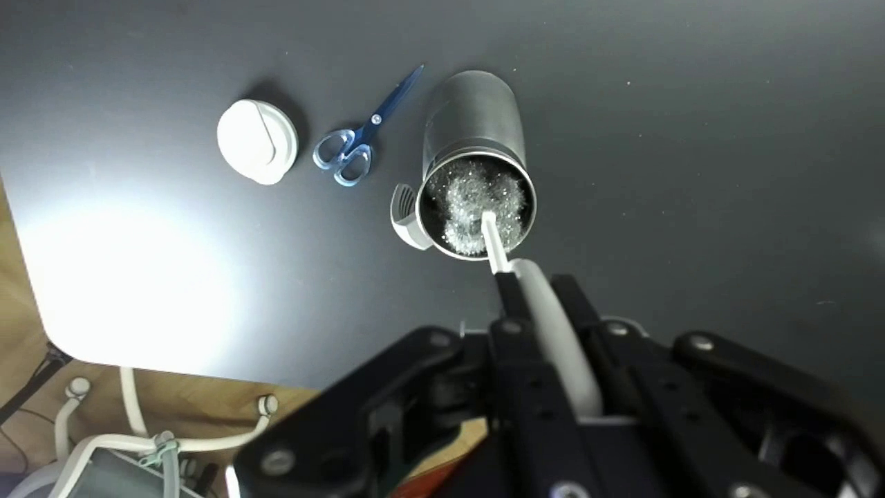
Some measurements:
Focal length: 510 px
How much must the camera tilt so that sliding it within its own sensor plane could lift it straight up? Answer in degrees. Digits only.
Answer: 62
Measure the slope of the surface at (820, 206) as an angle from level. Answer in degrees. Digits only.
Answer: 0
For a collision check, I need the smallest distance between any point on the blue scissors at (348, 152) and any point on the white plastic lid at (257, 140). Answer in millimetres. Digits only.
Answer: 17
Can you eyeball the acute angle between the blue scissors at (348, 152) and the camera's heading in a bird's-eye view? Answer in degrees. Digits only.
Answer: 43
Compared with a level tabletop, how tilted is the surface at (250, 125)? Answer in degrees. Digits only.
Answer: 2
